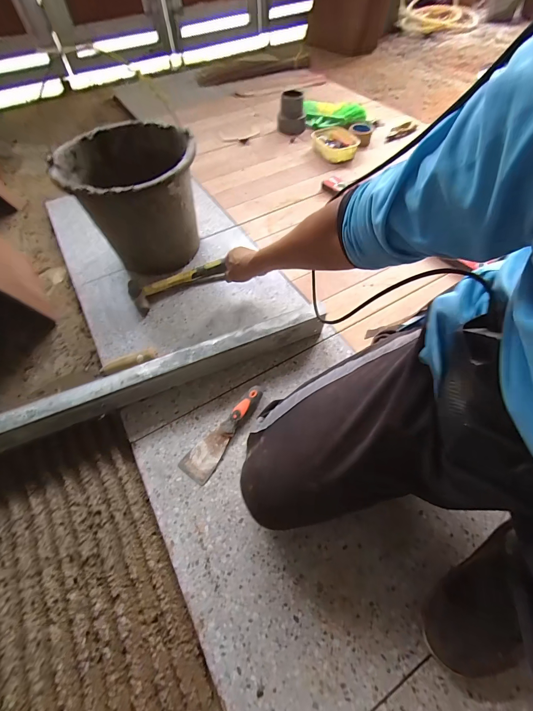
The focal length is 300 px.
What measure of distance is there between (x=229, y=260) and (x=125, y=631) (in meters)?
0.657

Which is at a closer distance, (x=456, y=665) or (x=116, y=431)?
(x=456, y=665)

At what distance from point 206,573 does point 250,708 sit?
0.519 feet

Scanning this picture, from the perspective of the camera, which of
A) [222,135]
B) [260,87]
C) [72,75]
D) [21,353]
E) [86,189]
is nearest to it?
[86,189]

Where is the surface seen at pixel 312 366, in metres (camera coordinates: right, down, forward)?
(0.102, 0.024, 0.671)

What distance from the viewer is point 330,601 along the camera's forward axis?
44.9 centimetres

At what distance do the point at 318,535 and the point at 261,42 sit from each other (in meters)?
2.911

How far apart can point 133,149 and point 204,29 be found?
1800 millimetres

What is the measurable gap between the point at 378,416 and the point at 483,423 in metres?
0.101

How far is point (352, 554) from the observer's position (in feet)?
1.573

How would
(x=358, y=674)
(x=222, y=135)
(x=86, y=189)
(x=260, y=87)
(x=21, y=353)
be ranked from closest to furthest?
(x=358, y=674) → (x=86, y=189) → (x=21, y=353) → (x=222, y=135) → (x=260, y=87)

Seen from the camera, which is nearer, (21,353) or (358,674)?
(358,674)

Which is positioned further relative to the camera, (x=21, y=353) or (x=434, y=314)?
(x=21, y=353)

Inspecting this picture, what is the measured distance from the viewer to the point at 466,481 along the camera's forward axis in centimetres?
31.4

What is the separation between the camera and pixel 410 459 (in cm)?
35.0

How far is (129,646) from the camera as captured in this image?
0.438m

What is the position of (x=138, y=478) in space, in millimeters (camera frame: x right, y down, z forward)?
(-238, 228, 565)

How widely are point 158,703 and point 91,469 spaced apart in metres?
0.352

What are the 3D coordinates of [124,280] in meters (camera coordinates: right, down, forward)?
(-0.397, -0.209, 0.851)

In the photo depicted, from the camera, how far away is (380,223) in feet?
0.955

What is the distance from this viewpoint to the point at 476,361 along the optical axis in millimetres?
290

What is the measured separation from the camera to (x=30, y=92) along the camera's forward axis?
171.2 cm

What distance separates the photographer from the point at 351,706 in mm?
391
